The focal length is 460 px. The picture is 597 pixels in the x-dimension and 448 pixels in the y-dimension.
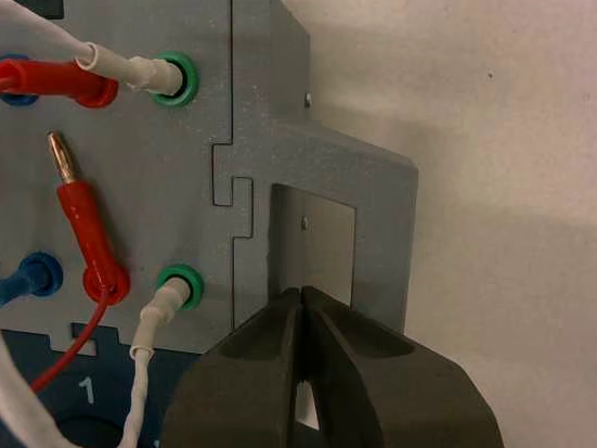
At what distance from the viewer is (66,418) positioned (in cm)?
15.0

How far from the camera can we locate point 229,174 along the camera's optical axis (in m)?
0.118

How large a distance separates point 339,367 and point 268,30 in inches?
3.04

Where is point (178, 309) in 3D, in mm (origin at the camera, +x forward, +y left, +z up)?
(122, 32, -23)

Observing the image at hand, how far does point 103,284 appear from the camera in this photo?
0.124m

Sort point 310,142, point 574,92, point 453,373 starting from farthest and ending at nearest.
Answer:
point 574,92 > point 310,142 > point 453,373

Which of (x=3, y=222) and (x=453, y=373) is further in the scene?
(x=3, y=222)

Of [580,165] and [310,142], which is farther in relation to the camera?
[580,165]

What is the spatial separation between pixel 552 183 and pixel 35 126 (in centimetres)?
16.3

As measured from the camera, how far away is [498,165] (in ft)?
0.529

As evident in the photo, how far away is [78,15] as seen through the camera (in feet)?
0.373

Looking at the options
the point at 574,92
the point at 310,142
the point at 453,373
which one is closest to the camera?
the point at 453,373

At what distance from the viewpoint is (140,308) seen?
0.437ft

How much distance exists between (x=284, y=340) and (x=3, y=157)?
0.098m

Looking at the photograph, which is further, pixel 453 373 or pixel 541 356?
pixel 541 356

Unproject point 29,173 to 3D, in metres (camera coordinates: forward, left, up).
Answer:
(0.128, 0.078, 0.015)

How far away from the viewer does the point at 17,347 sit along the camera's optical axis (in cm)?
14.5

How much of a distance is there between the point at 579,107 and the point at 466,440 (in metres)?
0.126

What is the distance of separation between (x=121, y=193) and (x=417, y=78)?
4.08 inches

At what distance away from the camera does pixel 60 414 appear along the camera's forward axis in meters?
0.150

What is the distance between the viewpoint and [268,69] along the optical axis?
0.361ft

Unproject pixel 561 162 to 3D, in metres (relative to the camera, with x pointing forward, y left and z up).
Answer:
(0.158, -0.087, 0.021)

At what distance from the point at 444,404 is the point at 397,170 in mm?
55
